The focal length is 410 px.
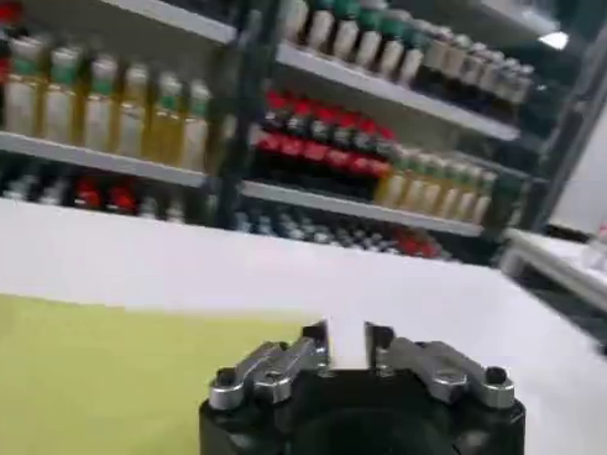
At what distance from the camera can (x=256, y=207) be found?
53.47 inches

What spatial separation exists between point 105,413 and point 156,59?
1.170 metres

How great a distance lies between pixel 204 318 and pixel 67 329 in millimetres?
113

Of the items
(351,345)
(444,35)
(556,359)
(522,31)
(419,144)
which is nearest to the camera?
(351,345)

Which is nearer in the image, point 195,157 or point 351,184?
point 195,157

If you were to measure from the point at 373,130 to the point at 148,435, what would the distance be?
3.631 feet

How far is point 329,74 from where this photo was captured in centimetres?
112.6

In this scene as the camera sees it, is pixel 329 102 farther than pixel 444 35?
Yes

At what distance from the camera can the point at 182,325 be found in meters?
0.378

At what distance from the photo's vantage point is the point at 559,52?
128.8 cm

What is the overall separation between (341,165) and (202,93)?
43.4 cm

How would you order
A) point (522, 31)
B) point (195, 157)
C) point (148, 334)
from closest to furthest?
1. point (148, 334)
2. point (195, 157)
3. point (522, 31)

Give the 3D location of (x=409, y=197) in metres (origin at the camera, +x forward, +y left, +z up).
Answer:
(1.323, -0.349, 0.099)

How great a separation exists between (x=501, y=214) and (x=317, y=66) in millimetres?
820

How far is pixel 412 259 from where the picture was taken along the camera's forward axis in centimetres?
73.9

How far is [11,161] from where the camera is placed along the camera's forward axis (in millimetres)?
1119

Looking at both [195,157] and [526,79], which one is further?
[526,79]

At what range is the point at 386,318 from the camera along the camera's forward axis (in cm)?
50.0

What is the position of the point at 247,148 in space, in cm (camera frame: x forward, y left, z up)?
(99.6, 13.3, 18.9)

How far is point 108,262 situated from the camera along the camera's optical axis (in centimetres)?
43.7

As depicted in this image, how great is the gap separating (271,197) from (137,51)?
1.890 feet

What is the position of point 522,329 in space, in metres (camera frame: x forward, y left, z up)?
(0.590, -0.328, -0.153)

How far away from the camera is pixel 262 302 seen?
455mm
